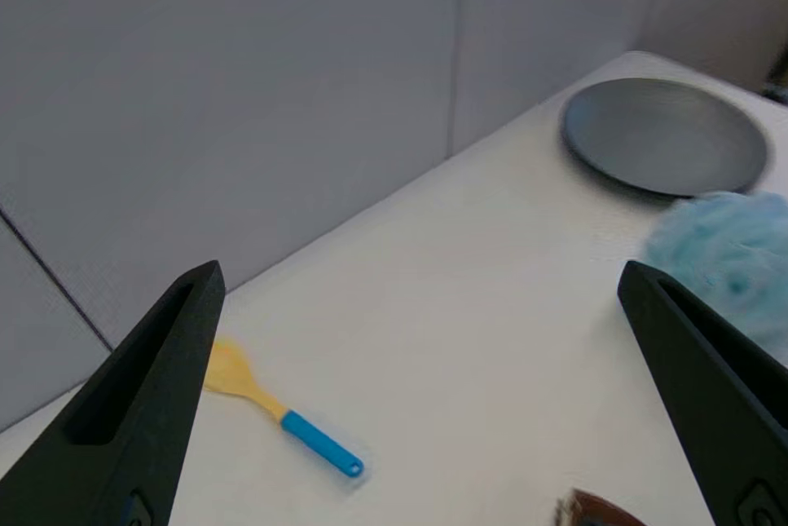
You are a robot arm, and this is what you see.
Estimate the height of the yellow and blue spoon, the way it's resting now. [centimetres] It stands 1.9 cm high.
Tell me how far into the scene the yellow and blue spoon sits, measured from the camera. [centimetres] It's about 44.3 cm away.
